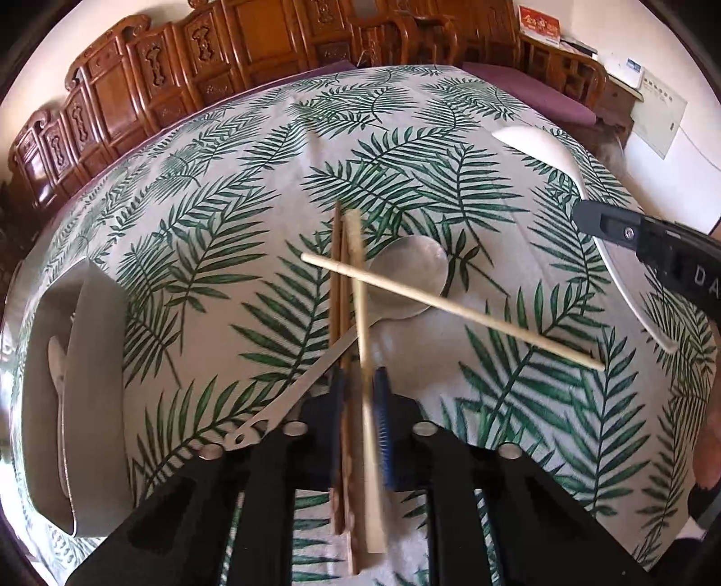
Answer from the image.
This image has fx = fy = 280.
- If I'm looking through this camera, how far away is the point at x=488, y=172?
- Roughly 8.0 in from the viewpoint.
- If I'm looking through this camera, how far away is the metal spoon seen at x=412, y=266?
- Roughly 6.0 in from the viewpoint.
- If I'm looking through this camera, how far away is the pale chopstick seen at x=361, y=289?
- Roughly 5.8 in from the viewpoint.
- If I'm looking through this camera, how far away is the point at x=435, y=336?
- Roughly 5.6 in from the viewpoint.
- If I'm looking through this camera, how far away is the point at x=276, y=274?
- Roughly 6.7 in from the viewpoint.
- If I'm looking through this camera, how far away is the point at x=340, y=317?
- Roughly 5.9 in from the viewpoint.
